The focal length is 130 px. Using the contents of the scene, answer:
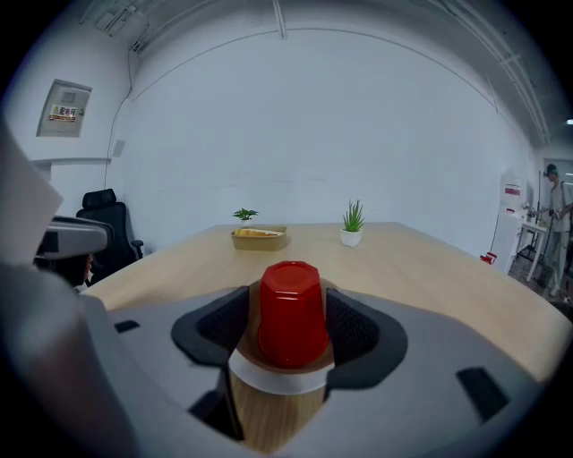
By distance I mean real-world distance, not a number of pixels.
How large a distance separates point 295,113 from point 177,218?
101.1 centimetres

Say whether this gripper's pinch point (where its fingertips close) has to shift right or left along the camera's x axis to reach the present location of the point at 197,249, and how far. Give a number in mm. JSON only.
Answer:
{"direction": "left", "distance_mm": 279}

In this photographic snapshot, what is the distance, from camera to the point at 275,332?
84 millimetres

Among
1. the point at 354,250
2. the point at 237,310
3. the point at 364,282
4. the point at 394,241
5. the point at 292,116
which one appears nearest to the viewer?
the point at 237,310

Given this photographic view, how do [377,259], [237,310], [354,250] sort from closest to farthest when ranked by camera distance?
[237,310] → [377,259] → [354,250]

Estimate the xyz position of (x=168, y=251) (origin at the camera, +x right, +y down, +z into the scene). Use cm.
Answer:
(-38.9, 9.1, 36.5)

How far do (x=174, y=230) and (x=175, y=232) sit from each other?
0.89 inches

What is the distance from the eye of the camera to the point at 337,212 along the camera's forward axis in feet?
2.221

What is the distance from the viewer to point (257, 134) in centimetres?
64.2

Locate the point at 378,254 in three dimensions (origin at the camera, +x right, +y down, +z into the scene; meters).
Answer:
(0.244, 0.079, 0.311)

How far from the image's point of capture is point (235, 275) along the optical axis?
0.258 metres

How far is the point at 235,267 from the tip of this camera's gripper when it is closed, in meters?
0.220

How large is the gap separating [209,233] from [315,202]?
533 millimetres

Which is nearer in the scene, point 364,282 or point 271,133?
point 364,282

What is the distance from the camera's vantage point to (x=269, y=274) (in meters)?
0.103

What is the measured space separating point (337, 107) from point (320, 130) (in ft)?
0.574

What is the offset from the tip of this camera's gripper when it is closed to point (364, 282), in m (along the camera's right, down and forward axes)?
(0.152, 0.053, 0.109)

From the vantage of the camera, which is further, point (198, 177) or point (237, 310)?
point (198, 177)

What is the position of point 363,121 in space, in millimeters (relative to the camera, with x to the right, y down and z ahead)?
(418, -552, 557)

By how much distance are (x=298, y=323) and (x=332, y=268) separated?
0.212 meters

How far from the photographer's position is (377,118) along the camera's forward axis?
54.1cm

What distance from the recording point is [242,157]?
0.679 metres

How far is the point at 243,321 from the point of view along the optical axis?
0.258 ft

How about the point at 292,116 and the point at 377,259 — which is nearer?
the point at 377,259

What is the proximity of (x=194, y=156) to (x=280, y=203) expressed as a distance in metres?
0.635

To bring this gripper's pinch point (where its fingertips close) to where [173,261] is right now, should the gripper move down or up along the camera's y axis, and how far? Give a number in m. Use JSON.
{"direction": "down", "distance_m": 0.050}

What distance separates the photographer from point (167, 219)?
830 millimetres
